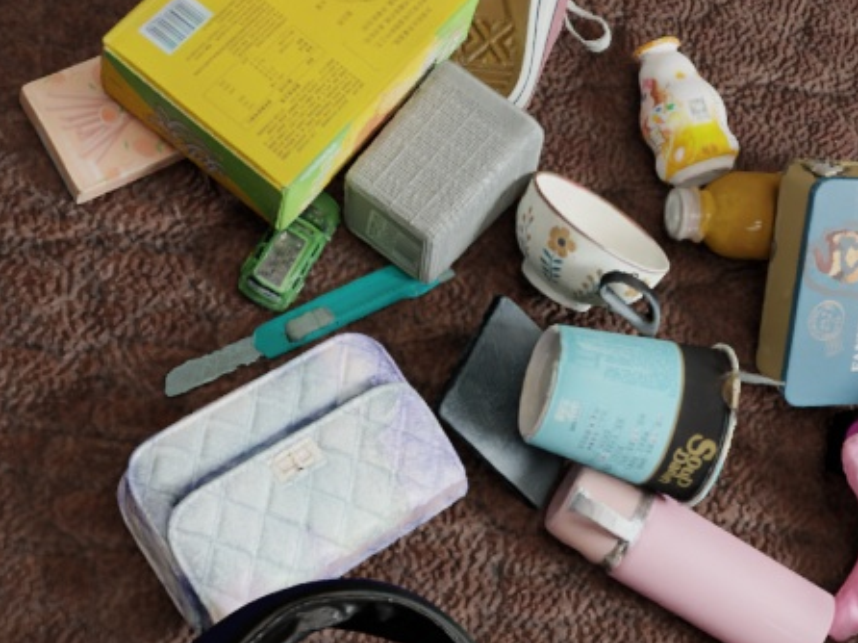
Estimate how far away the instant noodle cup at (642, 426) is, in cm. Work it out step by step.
Edge pixels: (521, 388), (734, 431)
True size ≈ 14.1 cm
Size in pixels = √((734 − 521)² + (431 − 388)²) = 217 px
Focal length ≈ 1770 px
Distance from the camera = focal length × true size ÷ size in pixels = 1770 × 14.1 ÷ 217 = 115.0 cm
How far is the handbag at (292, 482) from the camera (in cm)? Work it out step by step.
Edge pixels: (147, 561), (429, 407)
True size ≈ 20.2 cm
Size in pixels = √((429 − 147)² + (561 − 407)²) = 321 px
Distance from the camera = focal length × true size ÷ size in pixels = 1770 × 20.2 ÷ 321 = 111.4 cm
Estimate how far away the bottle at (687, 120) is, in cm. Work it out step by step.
Edge pixels: (652, 39), (706, 181)
True size ≈ 11.2 cm
Size in pixels = √((706 − 652)² + (181 − 39)²) = 152 px
Distance from the camera = focal length × true size ÷ size in pixels = 1770 × 11.2 ÷ 152 = 130.4 cm
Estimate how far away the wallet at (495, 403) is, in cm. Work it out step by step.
Edge pixels: (458, 364), (567, 468)
True size ≈ 10.1 cm
Size in pixels = √((567 − 458)² + (468 − 364)²) = 151 px
Distance from the camera = focal length × true size ÷ size in pixels = 1770 × 10.1 ÷ 151 = 118.4 cm
